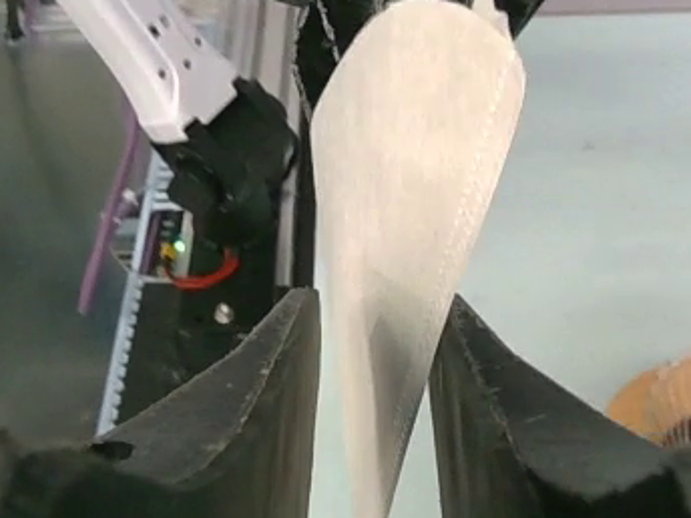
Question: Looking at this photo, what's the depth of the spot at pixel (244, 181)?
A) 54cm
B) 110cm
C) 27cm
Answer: A

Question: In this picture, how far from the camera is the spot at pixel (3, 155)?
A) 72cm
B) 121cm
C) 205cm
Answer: A

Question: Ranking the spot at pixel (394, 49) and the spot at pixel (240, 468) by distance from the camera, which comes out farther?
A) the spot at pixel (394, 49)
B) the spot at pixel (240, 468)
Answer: A

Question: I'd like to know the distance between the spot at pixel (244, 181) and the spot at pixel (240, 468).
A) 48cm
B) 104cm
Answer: A

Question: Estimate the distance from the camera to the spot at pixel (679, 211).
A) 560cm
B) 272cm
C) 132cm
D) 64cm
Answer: D

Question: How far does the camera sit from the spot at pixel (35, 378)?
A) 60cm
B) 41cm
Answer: A

